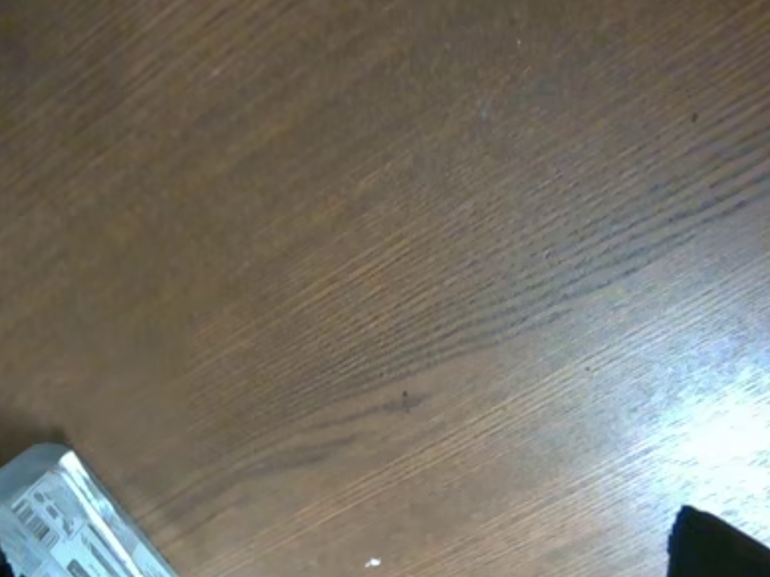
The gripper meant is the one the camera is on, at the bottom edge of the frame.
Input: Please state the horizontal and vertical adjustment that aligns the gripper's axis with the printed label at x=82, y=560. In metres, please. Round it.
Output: Shift 0.10 m left and 0.13 m down.
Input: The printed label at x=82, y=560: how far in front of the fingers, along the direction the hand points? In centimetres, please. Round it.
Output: Around 13 cm to go.
